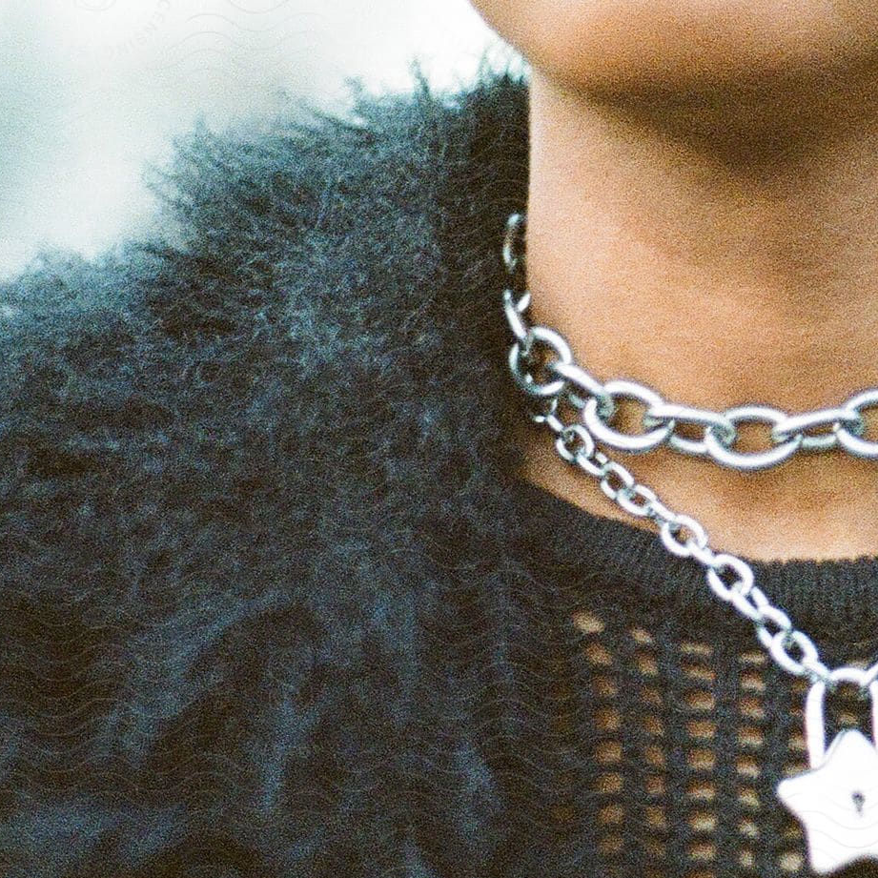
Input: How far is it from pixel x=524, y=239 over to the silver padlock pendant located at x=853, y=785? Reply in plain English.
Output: Straight line: 167 mm.
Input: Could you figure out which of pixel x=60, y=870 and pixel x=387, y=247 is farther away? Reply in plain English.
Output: Pixel x=387, y=247 is deeper.
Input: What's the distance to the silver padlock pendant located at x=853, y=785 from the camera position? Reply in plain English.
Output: The camera is 607 mm from the silver padlock pendant located at x=853, y=785.
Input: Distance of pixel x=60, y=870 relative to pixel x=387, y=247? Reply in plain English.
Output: approx 173 mm
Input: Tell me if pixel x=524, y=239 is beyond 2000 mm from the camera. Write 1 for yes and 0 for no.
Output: 0
